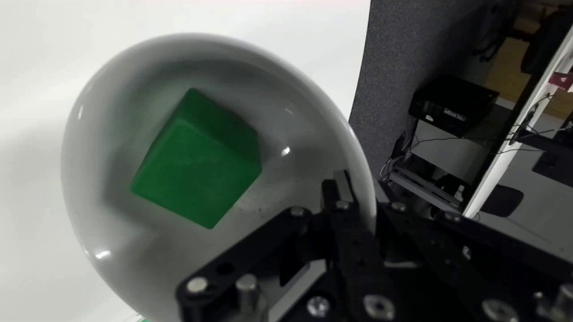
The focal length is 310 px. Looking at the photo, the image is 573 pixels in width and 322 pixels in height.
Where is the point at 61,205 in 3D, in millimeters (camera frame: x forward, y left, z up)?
(249, 179, -37)

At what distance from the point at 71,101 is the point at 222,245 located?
14.8cm

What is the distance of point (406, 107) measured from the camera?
243.1 cm

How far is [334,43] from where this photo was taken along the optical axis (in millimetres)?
366

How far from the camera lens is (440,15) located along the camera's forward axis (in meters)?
2.06

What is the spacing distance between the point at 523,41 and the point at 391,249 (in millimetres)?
3756

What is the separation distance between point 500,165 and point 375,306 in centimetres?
294.2

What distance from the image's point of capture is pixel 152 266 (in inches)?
7.66

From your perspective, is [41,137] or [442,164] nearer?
[41,137]

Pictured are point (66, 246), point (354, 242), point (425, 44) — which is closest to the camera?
point (354, 242)

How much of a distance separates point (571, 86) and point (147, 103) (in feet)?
7.75

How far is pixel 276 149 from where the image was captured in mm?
216

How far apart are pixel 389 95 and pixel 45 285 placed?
219.0cm

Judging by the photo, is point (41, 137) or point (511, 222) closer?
point (41, 137)

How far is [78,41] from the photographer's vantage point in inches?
7.96

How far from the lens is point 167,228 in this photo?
0.699ft

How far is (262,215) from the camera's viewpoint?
226 mm

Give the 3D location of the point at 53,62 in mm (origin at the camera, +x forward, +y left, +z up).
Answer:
(199, 148, 63)

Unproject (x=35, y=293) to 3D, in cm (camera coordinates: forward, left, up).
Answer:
(27.2, 21.9, -11.8)

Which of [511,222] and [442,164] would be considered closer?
[442,164]

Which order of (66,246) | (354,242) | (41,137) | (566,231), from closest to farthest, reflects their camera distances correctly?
(354,242) < (41,137) < (66,246) < (566,231)

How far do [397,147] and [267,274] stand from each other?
2830 mm

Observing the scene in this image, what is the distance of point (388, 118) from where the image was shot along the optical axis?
91.58 inches
